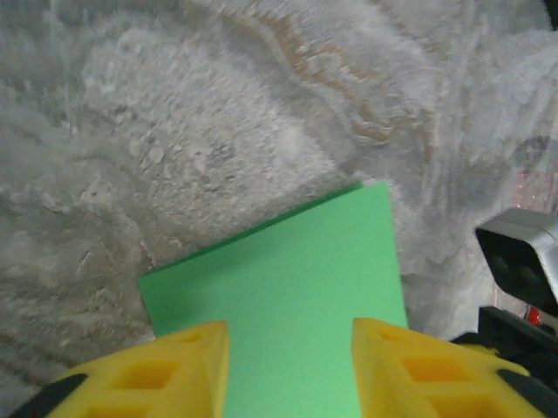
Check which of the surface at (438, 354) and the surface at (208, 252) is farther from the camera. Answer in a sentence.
The surface at (208, 252) lies farther out.
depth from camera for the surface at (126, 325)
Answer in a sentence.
I'd say 9.2 centimetres.
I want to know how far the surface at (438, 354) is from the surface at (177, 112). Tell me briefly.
8.6 centimetres
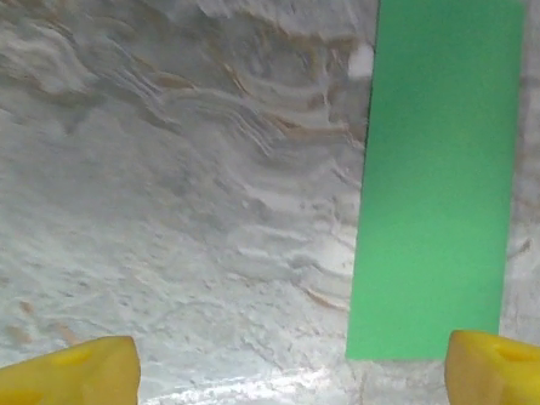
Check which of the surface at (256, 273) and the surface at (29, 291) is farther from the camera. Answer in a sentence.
The surface at (256, 273) lies farther out.
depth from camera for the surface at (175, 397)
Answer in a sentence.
I'd say 19.3 centimetres.
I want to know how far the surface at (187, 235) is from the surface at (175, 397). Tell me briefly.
6.4 centimetres
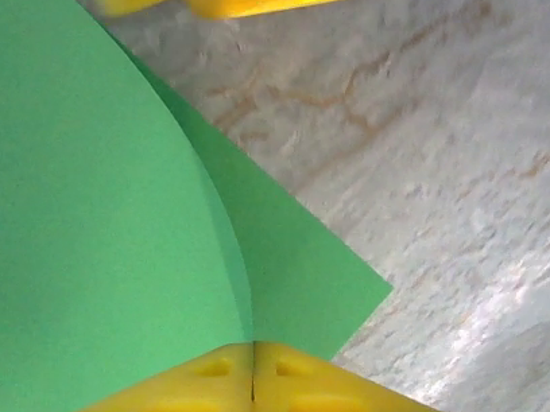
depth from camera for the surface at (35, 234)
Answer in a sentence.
I'd say 14.6 centimetres.
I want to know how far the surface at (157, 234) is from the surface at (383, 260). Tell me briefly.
6.5 centimetres
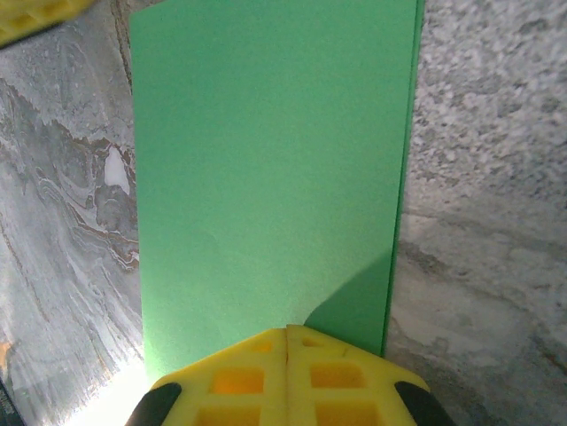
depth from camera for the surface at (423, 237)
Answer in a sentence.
I'd say 6.8 centimetres.
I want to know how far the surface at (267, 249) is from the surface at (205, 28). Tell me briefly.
6.5 centimetres
